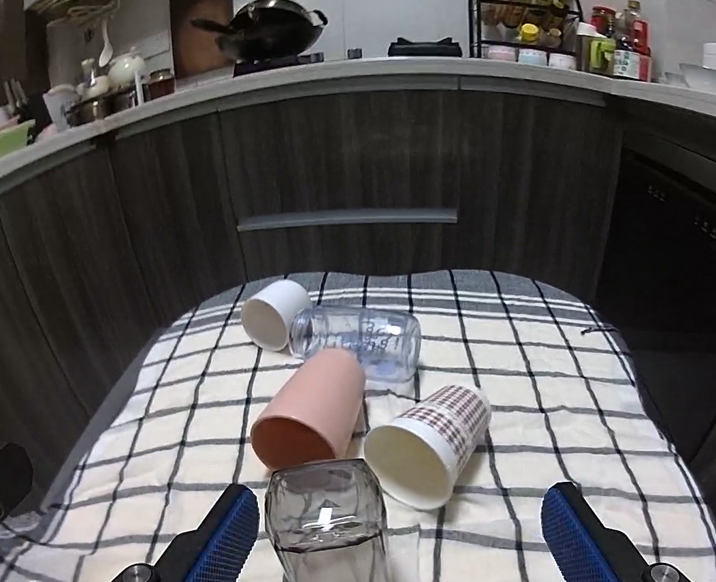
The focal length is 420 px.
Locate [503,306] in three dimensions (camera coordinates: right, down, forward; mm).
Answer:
(191, 16, 532)

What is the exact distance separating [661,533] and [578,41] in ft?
4.542

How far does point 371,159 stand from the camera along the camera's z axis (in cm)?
102.6

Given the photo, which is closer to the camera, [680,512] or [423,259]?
[680,512]

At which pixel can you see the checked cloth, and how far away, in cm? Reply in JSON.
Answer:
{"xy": [564, 454], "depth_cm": 31.0}

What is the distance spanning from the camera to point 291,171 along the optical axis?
106.7 centimetres

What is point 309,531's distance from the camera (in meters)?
0.187

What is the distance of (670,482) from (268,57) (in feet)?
4.573

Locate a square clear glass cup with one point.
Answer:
(329,539)

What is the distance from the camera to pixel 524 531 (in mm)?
251

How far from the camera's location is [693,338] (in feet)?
1.894

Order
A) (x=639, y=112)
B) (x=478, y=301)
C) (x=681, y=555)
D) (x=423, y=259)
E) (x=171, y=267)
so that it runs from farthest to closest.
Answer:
(x=171, y=267)
(x=423, y=259)
(x=639, y=112)
(x=478, y=301)
(x=681, y=555)

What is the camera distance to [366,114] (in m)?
0.970

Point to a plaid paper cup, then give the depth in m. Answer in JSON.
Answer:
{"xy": [428, 443], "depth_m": 0.256}

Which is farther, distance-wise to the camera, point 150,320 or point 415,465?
point 150,320

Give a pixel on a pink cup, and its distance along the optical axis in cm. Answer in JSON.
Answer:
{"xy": [309, 416], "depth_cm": 29.0}

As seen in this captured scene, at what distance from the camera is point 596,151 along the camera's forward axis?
0.906m

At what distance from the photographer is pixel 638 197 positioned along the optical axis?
79.1 centimetres

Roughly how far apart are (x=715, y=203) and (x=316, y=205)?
0.915m

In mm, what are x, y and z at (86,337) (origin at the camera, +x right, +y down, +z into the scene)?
(-769, 87, 1005)

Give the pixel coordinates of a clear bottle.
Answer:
(360, 341)

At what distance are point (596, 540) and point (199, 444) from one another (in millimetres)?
368

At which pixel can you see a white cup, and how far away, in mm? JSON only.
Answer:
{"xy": [275, 314], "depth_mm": 459}
